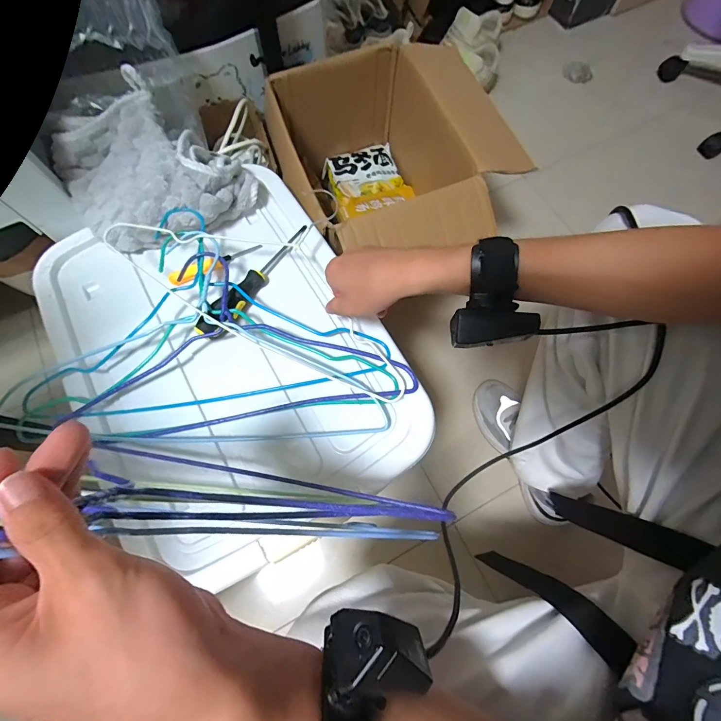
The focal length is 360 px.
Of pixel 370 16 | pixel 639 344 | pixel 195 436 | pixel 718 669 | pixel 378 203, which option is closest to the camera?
pixel 718 669

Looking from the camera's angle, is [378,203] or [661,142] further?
[661,142]

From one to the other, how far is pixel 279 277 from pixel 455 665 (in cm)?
45.7

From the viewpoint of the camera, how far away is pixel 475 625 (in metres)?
0.34

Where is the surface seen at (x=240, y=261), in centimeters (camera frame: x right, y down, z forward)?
(-16.4, -13.6, 49.6)

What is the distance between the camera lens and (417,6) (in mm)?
1038

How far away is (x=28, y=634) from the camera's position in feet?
0.42

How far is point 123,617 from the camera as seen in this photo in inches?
5.26

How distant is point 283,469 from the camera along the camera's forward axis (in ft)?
1.33

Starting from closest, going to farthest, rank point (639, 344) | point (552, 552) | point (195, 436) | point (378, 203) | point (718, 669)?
1. point (718, 669)
2. point (639, 344)
3. point (195, 436)
4. point (552, 552)
5. point (378, 203)

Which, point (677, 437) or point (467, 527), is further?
point (467, 527)

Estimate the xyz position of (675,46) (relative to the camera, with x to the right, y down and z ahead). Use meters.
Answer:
(0.932, -0.928, 1.069)

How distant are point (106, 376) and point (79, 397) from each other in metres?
0.04

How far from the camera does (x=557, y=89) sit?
111.4 centimetres

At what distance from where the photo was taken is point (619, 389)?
0.36 meters

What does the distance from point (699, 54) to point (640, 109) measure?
0.568 ft

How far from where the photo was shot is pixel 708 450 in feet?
1.08

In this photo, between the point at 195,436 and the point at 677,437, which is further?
the point at 195,436

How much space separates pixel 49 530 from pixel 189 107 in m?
0.64

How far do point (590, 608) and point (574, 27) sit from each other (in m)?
1.65

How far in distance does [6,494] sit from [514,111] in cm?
145.7

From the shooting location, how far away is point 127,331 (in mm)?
468

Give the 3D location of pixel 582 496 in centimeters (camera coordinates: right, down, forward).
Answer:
(33.9, 20.8, 55.1)
